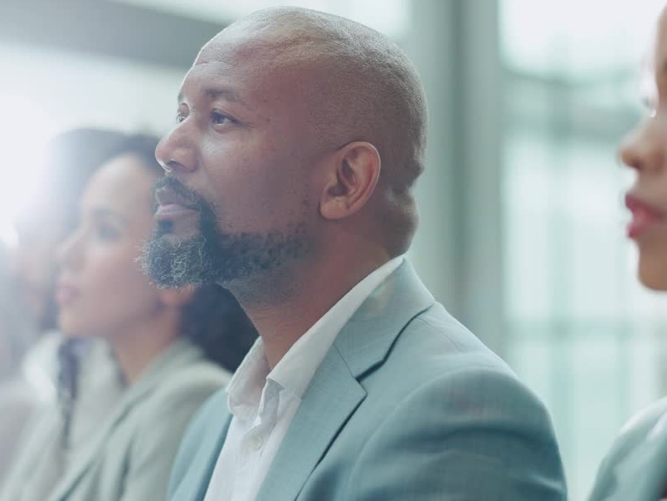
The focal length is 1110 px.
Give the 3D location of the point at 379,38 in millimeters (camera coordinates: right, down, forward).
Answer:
(66, -303, 1597)

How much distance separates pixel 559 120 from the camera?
4.49 metres

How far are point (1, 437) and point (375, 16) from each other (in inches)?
101

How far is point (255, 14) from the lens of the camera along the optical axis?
158 centimetres

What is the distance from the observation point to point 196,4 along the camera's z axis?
150 inches

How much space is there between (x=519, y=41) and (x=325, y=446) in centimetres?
336

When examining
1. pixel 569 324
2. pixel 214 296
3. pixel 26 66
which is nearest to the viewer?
pixel 214 296

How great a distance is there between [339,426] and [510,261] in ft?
10.5

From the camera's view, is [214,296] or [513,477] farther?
[214,296]

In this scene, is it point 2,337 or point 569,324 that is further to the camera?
point 569,324

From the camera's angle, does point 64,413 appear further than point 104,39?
No

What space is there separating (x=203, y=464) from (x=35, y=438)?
0.79 metres

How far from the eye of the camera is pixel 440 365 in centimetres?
136

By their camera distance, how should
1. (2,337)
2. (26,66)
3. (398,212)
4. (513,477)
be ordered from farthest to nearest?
(26,66), (2,337), (398,212), (513,477)

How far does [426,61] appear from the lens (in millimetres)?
4579

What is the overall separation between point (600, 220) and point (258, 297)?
302cm

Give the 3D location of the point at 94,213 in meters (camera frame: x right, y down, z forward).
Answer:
(-0.46, -0.07, 2.12)

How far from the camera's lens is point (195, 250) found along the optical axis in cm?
149

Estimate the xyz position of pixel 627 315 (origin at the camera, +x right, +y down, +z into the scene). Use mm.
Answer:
(1099, 242, 4236)

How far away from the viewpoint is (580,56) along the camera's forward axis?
4.33 metres

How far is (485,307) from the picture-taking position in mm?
4530

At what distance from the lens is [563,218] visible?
4434mm

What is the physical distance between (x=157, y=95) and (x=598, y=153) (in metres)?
1.74
